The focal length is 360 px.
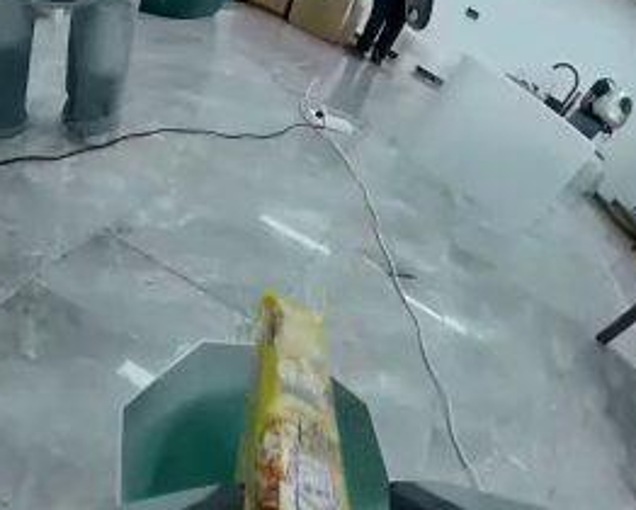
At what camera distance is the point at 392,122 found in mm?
2147

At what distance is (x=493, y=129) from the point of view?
1.569m

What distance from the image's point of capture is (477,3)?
4050 mm

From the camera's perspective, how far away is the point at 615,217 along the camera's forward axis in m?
3.977

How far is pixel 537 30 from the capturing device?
3928 millimetres

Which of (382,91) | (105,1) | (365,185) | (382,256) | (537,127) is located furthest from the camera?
(382,91)

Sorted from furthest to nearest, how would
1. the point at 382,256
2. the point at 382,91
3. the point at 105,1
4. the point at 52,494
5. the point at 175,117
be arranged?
1. the point at 382,91
2. the point at 175,117
3. the point at 382,256
4. the point at 105,1
5. the point at 52,494

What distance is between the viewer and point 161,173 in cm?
91.6

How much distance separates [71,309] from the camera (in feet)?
1.824

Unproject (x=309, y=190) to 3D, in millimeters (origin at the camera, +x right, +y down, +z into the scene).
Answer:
(-27, -203, 1152)

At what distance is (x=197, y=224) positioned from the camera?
833 mm

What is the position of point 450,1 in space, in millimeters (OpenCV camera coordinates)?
(1669, -3298, 4158)

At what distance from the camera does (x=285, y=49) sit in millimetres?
2487

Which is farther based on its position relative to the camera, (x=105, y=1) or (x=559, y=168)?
(x=559, y=168)

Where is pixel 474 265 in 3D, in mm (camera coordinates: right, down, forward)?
(569, 32, 1273)

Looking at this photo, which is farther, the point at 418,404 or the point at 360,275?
the point at 360,275

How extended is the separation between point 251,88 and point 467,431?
160.4cm

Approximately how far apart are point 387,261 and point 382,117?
138.5 cm

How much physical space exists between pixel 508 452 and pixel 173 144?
120.9 centimetres

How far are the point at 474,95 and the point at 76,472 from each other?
182.8 cm

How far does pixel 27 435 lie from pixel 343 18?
159.21 inches

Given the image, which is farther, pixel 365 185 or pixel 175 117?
pixel 365 185

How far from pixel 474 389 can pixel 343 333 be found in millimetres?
364
